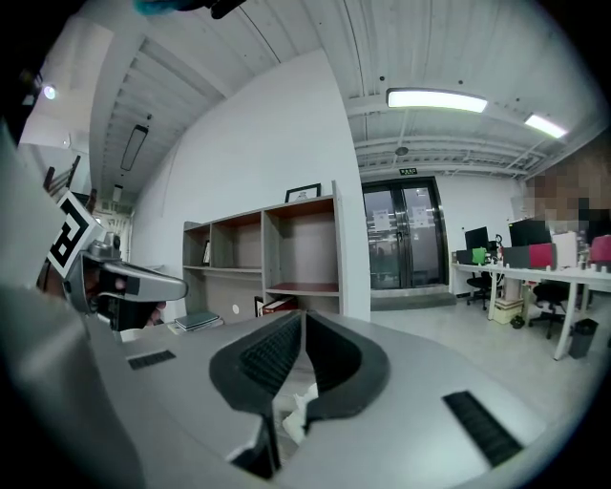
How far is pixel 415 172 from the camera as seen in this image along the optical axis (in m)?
2.047

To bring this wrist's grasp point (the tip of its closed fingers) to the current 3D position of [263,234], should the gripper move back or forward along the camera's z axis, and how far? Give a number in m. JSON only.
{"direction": "forward", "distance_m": 0.368}

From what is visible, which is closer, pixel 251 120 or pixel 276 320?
pixel 276 320

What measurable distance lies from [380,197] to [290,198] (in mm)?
3133

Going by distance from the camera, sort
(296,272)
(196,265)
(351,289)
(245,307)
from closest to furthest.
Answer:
(351,289) < (296,272) < (245,307) < (196,265)

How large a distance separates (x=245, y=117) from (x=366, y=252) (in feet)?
3.855

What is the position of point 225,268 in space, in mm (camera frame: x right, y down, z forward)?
(-323, 106, 529)

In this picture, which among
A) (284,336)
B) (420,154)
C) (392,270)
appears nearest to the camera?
(284,336)

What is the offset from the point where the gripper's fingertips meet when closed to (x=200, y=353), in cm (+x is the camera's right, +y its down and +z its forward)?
(-3.5, -0.9, -6.6)

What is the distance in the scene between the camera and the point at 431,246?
2.486 meters

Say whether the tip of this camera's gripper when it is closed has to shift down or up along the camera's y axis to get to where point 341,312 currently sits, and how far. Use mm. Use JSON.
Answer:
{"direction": "down", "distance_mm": 137}

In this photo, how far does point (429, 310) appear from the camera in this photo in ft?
6.367

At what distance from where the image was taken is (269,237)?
50.5cm

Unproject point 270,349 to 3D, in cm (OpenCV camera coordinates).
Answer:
(-1.9, 5.6, 6.4)

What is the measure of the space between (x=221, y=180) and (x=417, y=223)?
3.478m

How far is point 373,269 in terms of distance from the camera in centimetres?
296.2

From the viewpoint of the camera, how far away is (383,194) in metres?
2.996

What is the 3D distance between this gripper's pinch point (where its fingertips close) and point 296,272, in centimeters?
46.0

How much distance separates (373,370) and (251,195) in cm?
76.1

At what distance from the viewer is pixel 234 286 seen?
678mm

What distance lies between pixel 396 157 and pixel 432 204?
1424mm

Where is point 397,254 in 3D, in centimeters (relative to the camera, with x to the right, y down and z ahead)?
(194.9, 25.9, 278.4)

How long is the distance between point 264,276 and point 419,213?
11.383 feet

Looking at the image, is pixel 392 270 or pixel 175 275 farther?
pixel 392 270

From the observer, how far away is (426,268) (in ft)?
8.221

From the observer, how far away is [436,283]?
7.774ft

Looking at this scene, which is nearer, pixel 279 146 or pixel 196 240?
pixel 279 146
